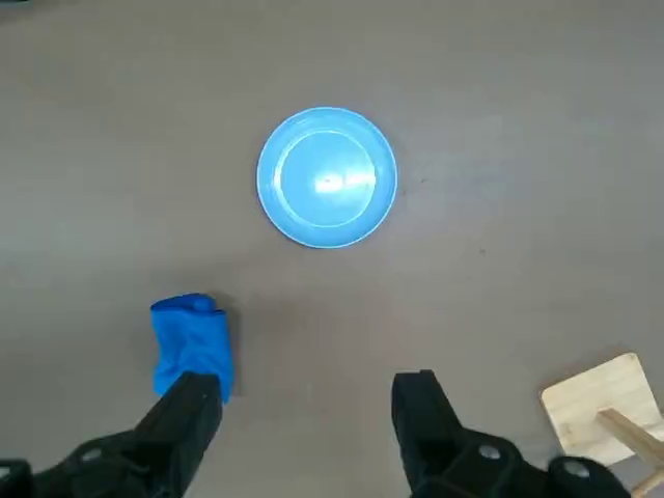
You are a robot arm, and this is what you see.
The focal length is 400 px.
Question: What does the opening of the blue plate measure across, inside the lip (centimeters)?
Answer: 18.4 cm

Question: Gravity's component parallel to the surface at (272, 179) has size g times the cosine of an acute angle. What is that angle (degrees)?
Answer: 65 deg

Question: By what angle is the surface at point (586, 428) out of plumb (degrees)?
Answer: 88 deg

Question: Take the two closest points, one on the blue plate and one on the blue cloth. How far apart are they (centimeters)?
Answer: 14.2 cm

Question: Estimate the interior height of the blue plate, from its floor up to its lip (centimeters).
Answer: 1.5 cm

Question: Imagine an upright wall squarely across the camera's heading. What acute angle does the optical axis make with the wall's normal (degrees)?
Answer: 85 deg

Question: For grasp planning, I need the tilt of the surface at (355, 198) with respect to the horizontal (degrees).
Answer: 1 deg

